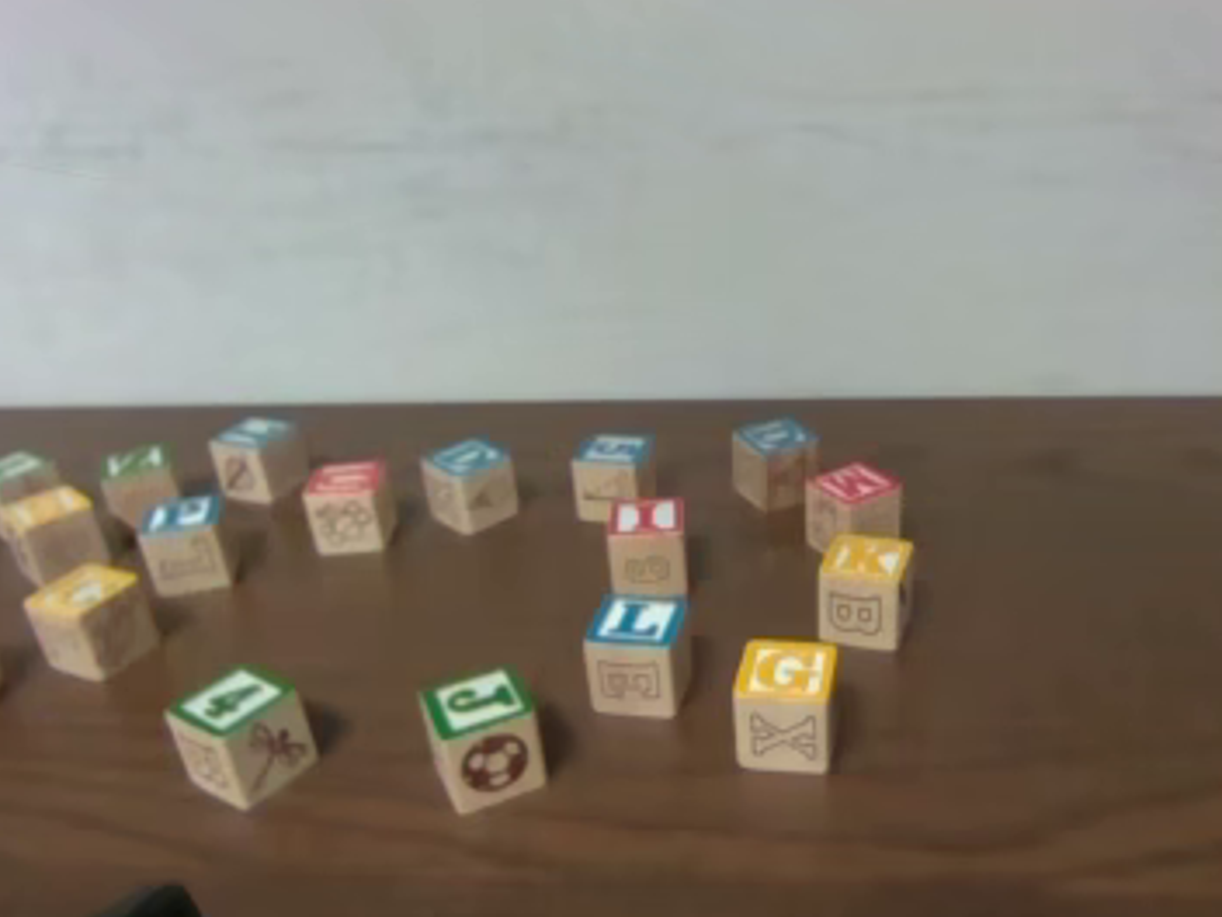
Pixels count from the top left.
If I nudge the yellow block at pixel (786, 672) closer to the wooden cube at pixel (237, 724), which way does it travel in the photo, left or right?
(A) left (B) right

(A) left

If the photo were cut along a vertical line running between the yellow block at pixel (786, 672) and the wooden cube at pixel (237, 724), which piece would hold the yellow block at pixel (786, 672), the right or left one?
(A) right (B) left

(A) right

